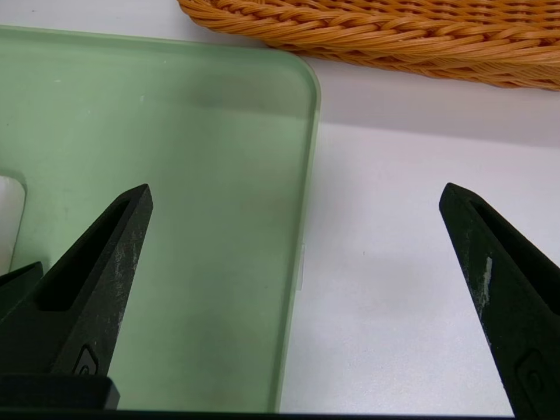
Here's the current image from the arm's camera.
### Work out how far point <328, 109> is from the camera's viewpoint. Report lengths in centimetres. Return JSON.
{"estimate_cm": 26.6}

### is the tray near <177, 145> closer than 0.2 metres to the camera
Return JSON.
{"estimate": false}

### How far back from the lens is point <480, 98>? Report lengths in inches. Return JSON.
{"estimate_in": 10.4}

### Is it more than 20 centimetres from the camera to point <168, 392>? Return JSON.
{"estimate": true}

